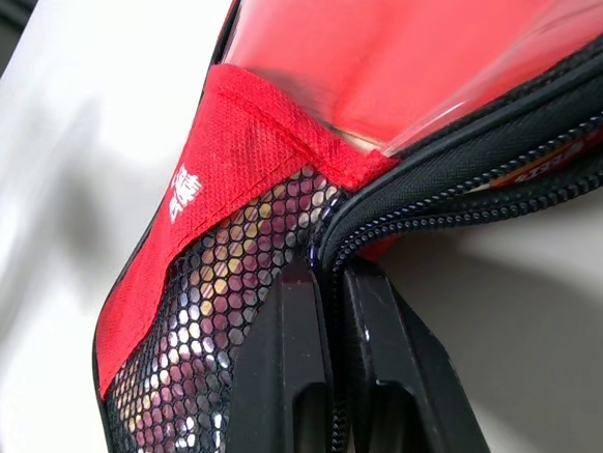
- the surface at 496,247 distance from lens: 4 inches
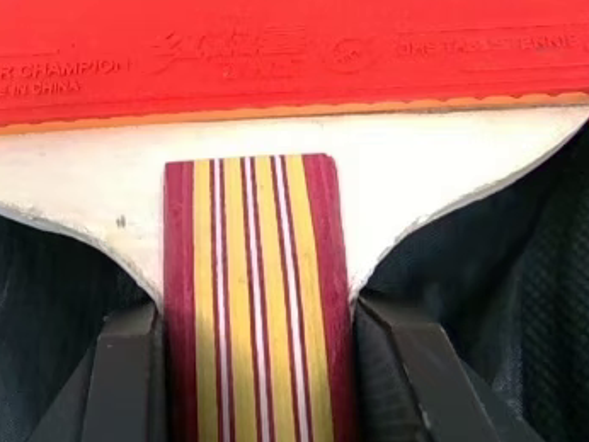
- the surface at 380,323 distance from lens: 3 inches
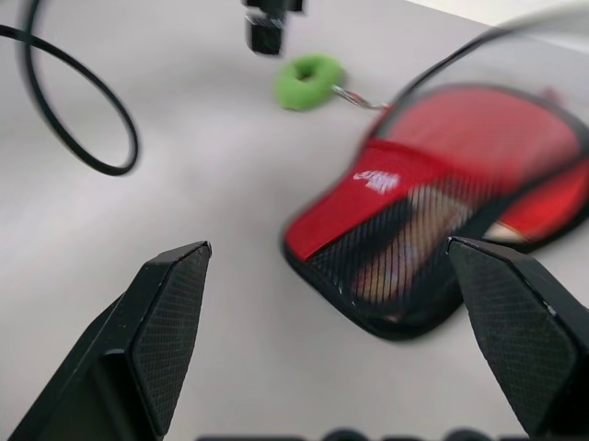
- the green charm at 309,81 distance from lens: 14 inches
